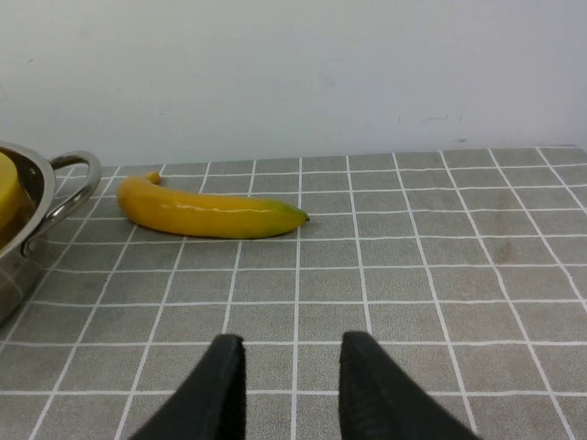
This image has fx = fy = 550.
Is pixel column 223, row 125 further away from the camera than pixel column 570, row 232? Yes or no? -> yes
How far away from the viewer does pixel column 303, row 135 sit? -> 58.2 cm
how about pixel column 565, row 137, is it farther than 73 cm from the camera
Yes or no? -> no
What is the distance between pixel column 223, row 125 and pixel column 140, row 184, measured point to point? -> 12.7 cm
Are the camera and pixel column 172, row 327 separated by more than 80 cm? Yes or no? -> no
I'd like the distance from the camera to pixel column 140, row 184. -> 48.9 cm
